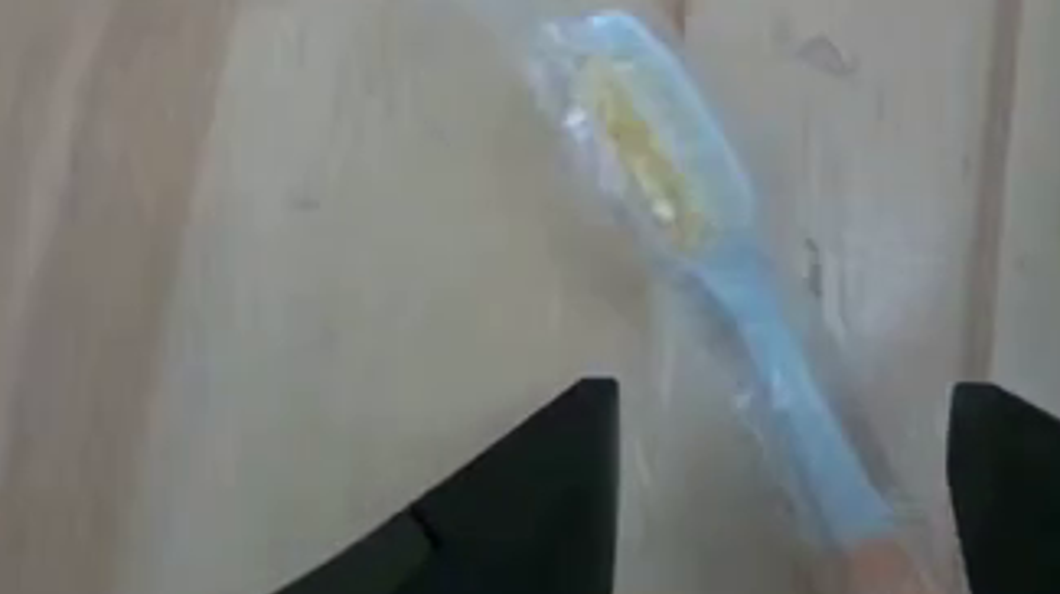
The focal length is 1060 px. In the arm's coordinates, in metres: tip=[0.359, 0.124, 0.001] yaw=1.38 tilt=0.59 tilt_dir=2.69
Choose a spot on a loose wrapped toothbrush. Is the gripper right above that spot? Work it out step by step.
Loose wrapped toothbrush: at (735, 357)
Where the gripper would land: (753, 429)
Offset right in the image ≈ -0.003 m
Offset up in the image ≈ 0.009 m
Image right, in the arm's axes = (cos(yaw), sin(yaw)) = (cos(1.38), sin(1.38)) = (0.190, 0.982)
Image up, in the arm's axes = (-sin(yaw), cos(yaw)) = (-0.982, 0.190)
Move = offset right × image right + offset up × image up = -0.003 × (0.190, 0.982) + 0.009 × (-0.982, 0.190) = (-0.009, -0.001) m
Goal = tip + move = (0.359, 0.124) + (-0.009, -0.001) = (0.350, 0.123) m
Length of the move = √((-0.009)² + (-0.001)²) = 0.009 m
Lined up (within 0.02 m)? 0.009 < 0.02, so yes
